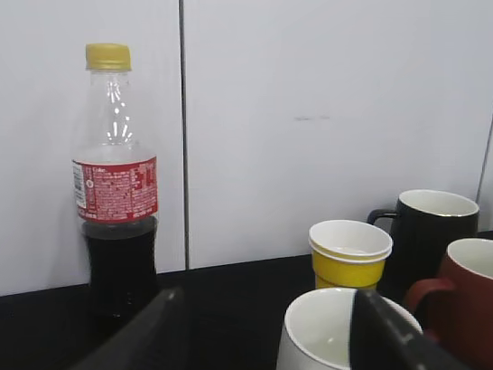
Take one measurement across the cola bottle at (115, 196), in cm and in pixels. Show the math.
True span: about 21.1 cm
Endpoints: (109, 44), (120, 318)
Span in the image = sqrt((120 - 109)^2 + (318 - 44)^2) = 274 px
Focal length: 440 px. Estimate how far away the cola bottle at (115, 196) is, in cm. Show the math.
Distance = focal length * true span / span in the image = 440 * 21.1 / 274 = 33.9 cm
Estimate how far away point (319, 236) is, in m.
0.398
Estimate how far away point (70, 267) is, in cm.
44.2
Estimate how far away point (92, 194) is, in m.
0.329
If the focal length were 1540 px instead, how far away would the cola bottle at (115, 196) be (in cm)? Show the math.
Distance = focal length * true span / span in the image = 1540 * 21.1 / 274 = 118.6 cm
